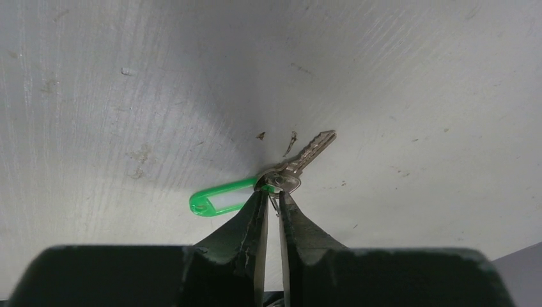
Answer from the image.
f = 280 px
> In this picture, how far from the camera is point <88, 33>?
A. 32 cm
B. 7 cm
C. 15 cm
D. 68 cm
B. 7 cm
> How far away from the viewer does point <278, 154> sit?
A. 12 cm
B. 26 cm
A. 12 cm
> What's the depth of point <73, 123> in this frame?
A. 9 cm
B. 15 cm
A. 9 cm
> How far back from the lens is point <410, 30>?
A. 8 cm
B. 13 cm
A. 8 cm
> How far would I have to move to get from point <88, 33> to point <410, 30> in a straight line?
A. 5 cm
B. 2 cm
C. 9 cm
C. 9 cm
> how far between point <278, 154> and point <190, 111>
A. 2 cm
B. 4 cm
B. 4 cm
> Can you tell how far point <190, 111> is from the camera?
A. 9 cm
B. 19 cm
A. 9 cm
